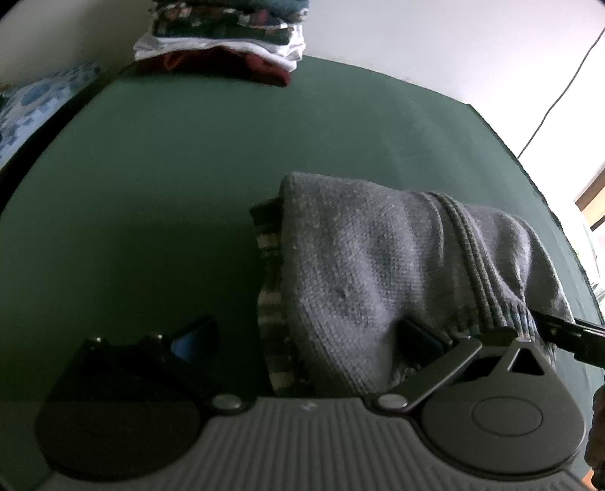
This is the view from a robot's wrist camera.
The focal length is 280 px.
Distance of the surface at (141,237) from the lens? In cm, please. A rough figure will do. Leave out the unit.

17

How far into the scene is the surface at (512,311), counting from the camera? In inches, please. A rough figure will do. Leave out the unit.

6

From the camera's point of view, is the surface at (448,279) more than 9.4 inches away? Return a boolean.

false

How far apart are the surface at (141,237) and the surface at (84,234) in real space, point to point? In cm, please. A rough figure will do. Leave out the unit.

5

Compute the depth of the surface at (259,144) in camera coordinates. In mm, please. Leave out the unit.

260

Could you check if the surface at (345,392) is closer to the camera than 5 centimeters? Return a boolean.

false

